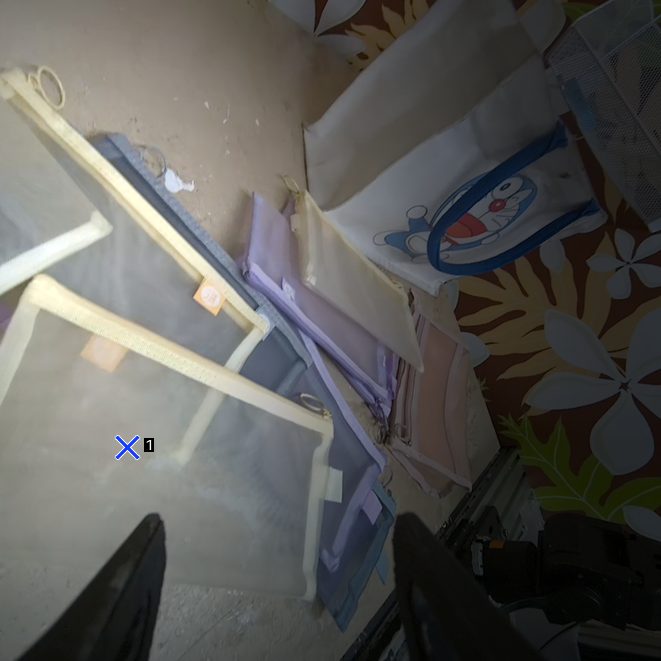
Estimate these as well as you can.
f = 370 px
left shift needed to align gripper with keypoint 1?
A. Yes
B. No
A
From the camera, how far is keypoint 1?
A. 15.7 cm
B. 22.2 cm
B
